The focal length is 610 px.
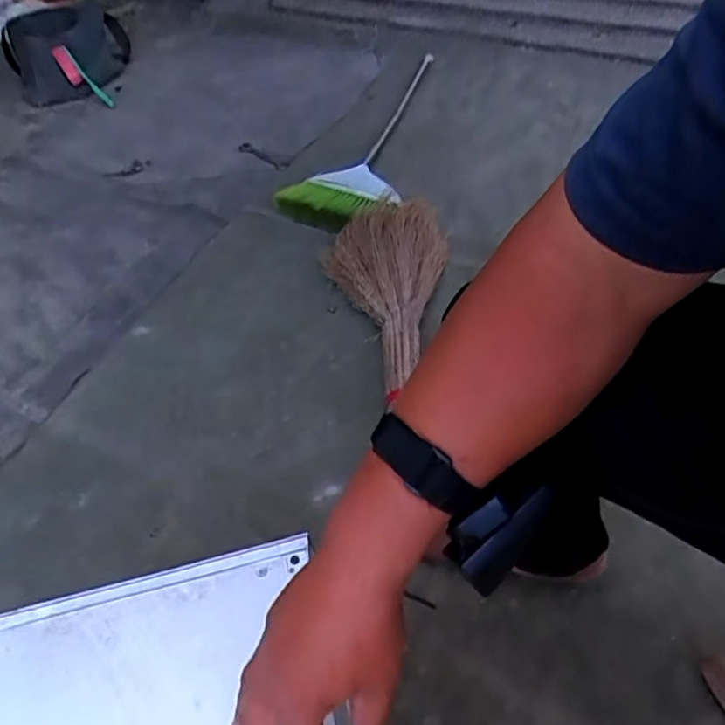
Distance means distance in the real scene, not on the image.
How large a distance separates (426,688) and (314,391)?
445 millimetres

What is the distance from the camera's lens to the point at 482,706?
680 millimetres

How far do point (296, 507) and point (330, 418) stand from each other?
14.1 centimetres

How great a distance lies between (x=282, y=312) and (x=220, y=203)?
401 millimetres

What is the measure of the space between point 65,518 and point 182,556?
190mm

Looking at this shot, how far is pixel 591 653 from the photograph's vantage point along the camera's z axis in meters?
0.701

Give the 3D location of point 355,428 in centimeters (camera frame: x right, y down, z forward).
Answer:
(-1.1, 9.6, 89.6)

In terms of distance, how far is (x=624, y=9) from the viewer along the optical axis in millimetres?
1387

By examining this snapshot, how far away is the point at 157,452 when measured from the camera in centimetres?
94.1

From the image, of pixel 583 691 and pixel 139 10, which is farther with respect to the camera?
pixel 139 10

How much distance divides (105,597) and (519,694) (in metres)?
0.465

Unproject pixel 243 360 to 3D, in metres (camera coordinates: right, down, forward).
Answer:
(-0.201, -0.004, 1.031)

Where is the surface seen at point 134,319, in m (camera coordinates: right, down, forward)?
(-0.422, -0.080, 1.133)

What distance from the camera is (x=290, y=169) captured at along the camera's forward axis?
1.341 m

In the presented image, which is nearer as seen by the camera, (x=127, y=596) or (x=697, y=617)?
(x=127, y=596)

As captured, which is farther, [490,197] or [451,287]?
[490,197]

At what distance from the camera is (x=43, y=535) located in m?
0.863

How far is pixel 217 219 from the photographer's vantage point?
1330mm

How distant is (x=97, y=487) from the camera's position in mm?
904

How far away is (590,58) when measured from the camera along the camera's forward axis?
1397mm

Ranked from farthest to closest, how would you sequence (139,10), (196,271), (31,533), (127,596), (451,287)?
(139,10), (196,271), (451,287), (31,533), (127,596)

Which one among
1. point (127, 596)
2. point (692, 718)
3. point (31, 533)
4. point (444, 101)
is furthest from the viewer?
point (444, 101)

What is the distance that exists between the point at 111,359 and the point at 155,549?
0.372 meters
